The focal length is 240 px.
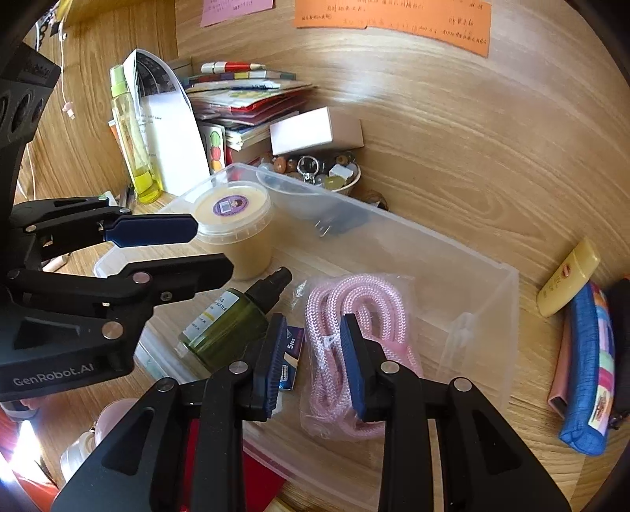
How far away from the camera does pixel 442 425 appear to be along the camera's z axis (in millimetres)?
57

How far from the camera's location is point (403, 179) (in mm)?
249

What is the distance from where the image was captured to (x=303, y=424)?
0.129 m

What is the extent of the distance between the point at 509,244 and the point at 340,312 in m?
0.219

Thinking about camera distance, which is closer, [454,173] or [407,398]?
[407,398]

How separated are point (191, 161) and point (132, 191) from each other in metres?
0.176

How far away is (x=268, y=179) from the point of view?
7.81 inches

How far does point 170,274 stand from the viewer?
91mm

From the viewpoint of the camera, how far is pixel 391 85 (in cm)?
18.8

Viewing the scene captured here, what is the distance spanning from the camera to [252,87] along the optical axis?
7.81 inches

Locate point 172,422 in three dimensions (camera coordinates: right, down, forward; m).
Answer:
(-0.042, 0.049, 0.053)

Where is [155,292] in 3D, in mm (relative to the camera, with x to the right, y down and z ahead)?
(-60, 12, 80)

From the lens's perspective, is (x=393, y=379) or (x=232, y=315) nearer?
(x=393, y=379)

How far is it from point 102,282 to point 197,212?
0.409 feet

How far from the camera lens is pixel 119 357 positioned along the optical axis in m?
0.051

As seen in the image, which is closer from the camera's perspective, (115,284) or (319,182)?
(115,284)

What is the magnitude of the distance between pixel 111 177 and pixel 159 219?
0.357 m
